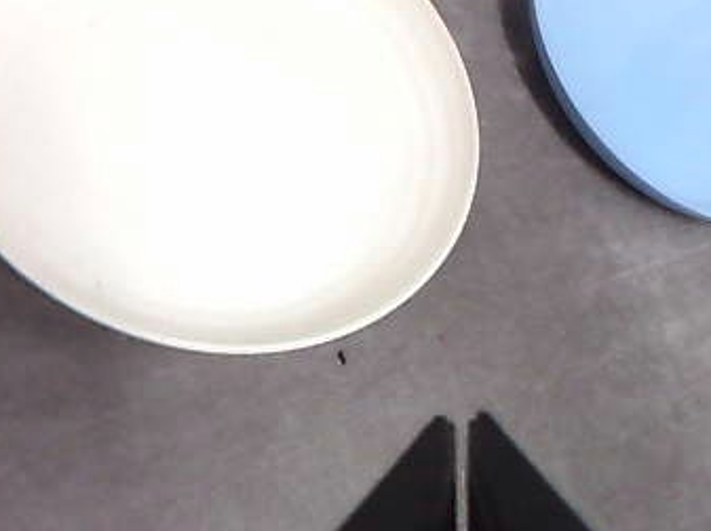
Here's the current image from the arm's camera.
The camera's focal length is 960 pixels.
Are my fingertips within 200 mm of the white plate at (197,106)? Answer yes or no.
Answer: No
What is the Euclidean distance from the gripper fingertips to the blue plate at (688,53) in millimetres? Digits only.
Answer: 421
